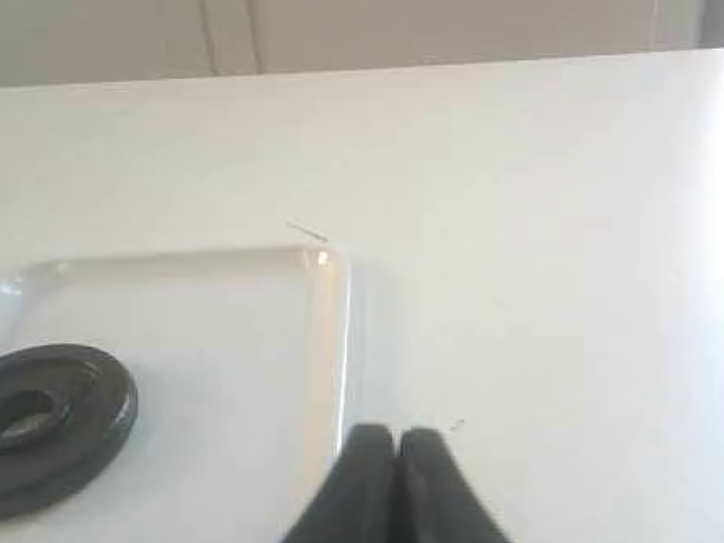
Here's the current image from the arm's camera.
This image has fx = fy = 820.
How much further away from here is the point at [342, 292] than the plate near [87, 416] in centimeters? A rough figure will do. Tell me briefly.
It's 7 centimeters farther away.
State how much farther from the camera the point at [27, 242] is than the point at [713, 292]. (in centimeters) A rough figure will do. Tell me briefly.
Roughly 11 centimeters farther from the camera.
Given 60 centimeters, is the point at [391, 386] nearer the camera than that? Reply YES or NO.
YES
What is the depth value of the point at [612, 7] in centimeters? A rough figure will do. Tell me briefly.
Looks like 82 centimeters.
